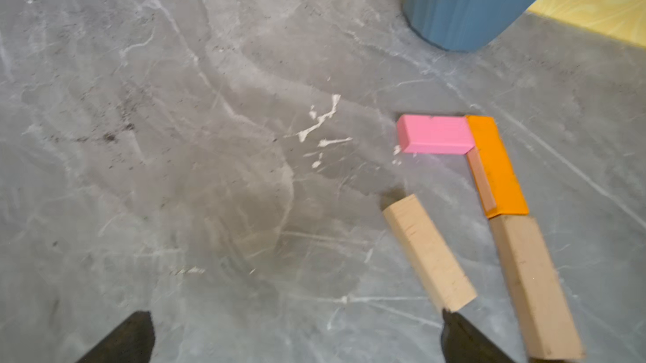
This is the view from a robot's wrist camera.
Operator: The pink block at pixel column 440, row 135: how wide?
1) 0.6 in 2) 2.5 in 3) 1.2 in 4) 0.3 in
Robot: 3) 1.2 in
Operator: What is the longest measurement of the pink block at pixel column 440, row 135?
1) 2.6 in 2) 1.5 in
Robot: 1) 2.6 in
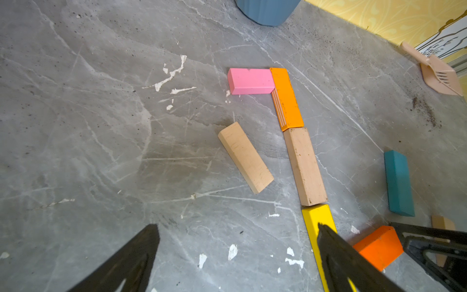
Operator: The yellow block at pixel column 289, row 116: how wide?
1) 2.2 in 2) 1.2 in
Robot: 2) 1.2 in
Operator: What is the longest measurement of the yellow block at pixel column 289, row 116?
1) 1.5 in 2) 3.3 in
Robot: 2) 3.3 in
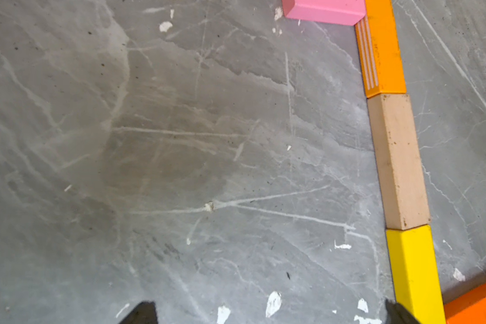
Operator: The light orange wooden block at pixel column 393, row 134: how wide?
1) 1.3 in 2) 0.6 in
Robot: 1) 1.3 in
